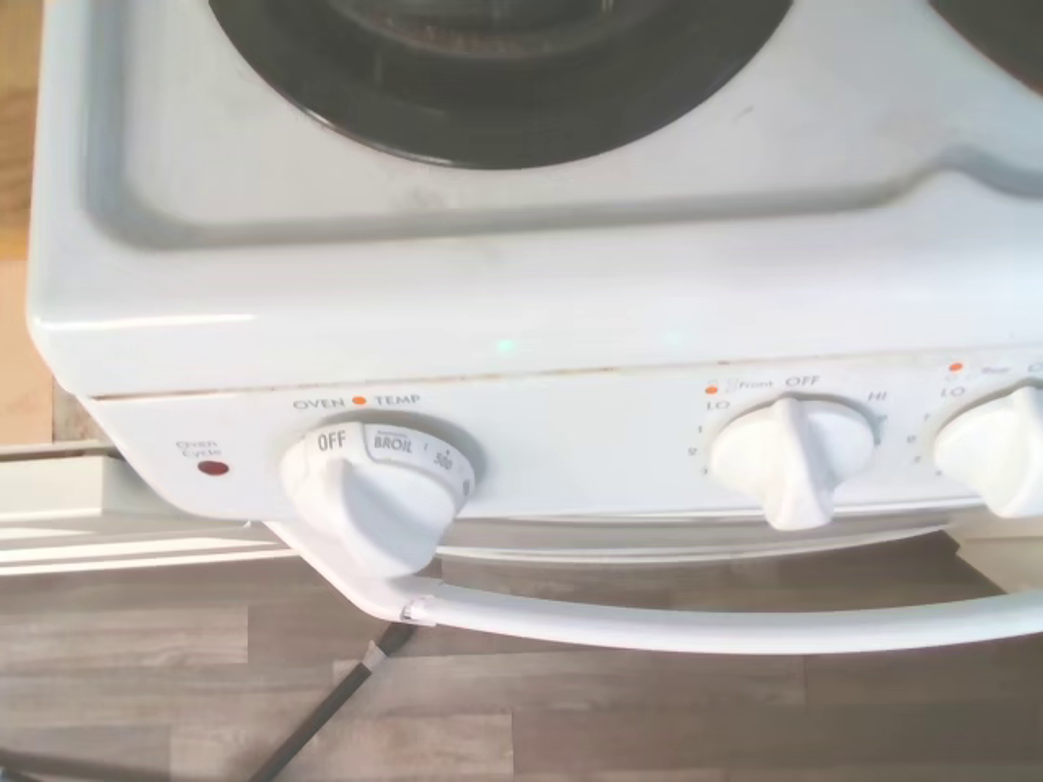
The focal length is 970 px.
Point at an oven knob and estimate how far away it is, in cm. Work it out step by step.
Pixel: (378, 483)
Endpoints: (331, 538), (421, 432)
Apparent size = √((421 - 331)² + (538 - 432)²) = 139 px
True size ≈ 4.3 cm
Distance from the camera = focal length · true size / apparent size = 970 · 4.3 / 139 = 30.0 cm
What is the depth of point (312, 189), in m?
0.278
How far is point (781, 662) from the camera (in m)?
1.149
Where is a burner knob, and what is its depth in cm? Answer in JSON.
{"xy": [794, 461], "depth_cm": 28.7}
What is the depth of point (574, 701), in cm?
115.3
